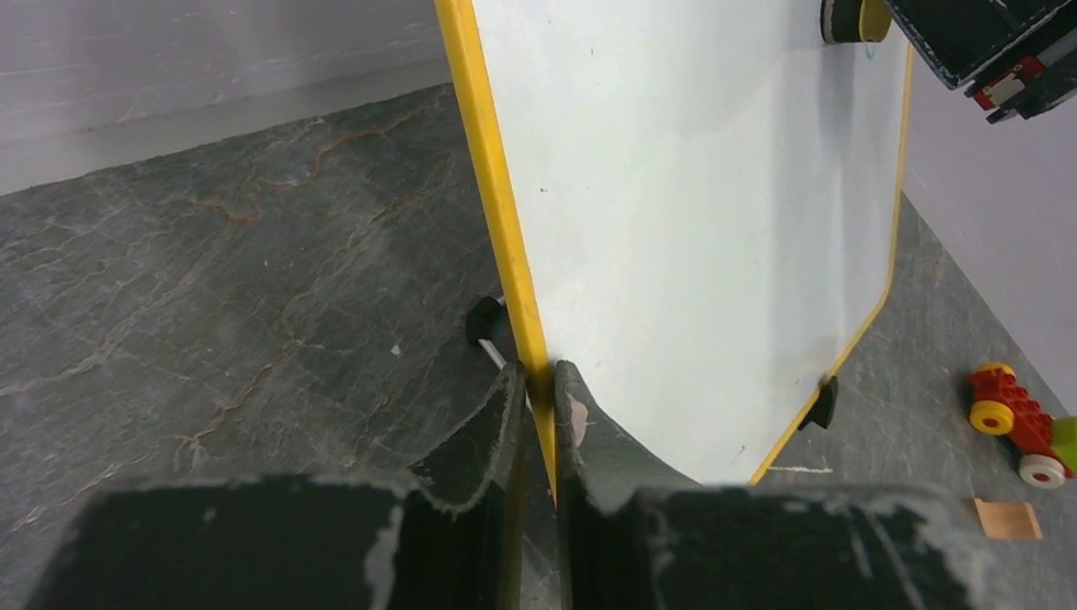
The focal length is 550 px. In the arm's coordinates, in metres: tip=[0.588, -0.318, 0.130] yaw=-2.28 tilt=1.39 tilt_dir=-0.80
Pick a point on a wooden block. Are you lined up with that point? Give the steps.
Wooden block: pixel (1007, 520)
Where the gripper would land, going straight down: (432, 457)
Gap right in the image ≈ 0.422 m
Gap up in the image ≈ -0.011 m
Image right, in the arm's axes = (cos(yaw), sin(yaw)) = (cos(-2.28), sin(-2.28)) = (-0.651, -0.759)
Image up, in the arm's axes = (-sin(yaw), cos(yaw)) = (0.759, -0.651)
Move = gap right × image right + gap up × image up = 0.422 × (-0.651, -0.759) + (-0.011) × (0.759, -0.651) = (-0.283, -0.313) m
Goal = tip + move = (0.588, -0.318) + (-0.283, -0.313) = (0.305, -0.631) m
Distance to move = √((-0.283)² + (-0.313)²) = 0.422 m
Lined up (within 0.02 m)? 0.422 ≥ 0.02, so no
